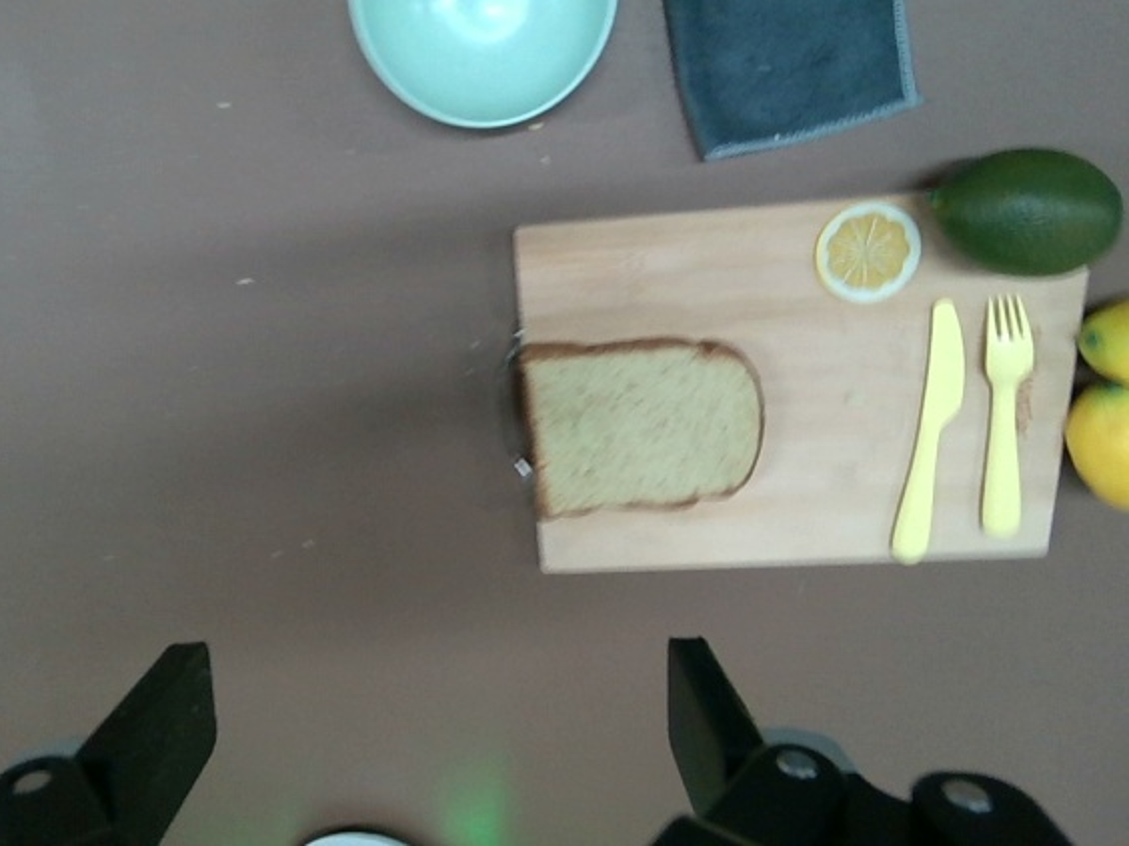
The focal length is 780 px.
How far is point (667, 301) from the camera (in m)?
0.47
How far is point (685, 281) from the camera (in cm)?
46.5
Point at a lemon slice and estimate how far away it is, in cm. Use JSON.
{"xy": [869, 247], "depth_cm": 44.6}
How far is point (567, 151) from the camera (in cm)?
45.5
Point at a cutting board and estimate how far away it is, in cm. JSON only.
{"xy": [717, 275], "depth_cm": 46.2}
